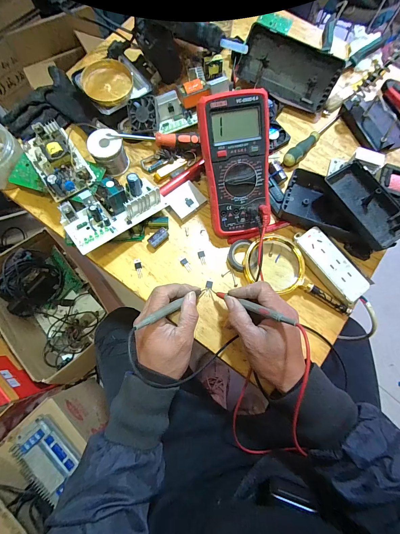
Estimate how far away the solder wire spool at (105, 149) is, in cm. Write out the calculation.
Edge pixels: (94, 131), (125, 172)
Real size parallel to the image plane ≈ 8.5 cm
Size in the image = √((125 − 94)² + (172 − 131)²) = 51 px
Focal length ≈ 260 px
Distance = focal length × real size ÷ size in the image = 260 × 8.5 ÷ 51 = 43.3 cm
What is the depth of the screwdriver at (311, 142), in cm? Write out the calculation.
Edge pixels: (284, 167), (337, 114)
Real size parallel to the image plane ≈ 13.3 cm
Size in the image = √((337 − 284)² + (167 − 114)²) = 75 px
Distance = focal length × real size ÷ size in the image = 260 × 13.3 ÷ 75 = 46.1 cm
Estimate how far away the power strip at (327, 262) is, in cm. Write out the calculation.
Edge pixels: (296, 234), (356, 302)
Real size parallel to the image plane ≈ 13.6 cm
Size in the image = √((356 − 296)² + (302 − 234)²) = 91 px
Distance = focal length × real size ÷ size in the image = 260 × 13.6 ÷ 91 = 38.9 cm
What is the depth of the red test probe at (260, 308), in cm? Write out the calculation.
Edge pixels: (215, 293), (296, 325)
Real size parallel to the image plane ≈ 11.2 cm
Size in the image = √((296 − 215)² + (325 − 293)²) = 87 px
Distance = focal length × real size ÷ size in the image = 260 × 11.2 ÷ 87 = 33.5 cm
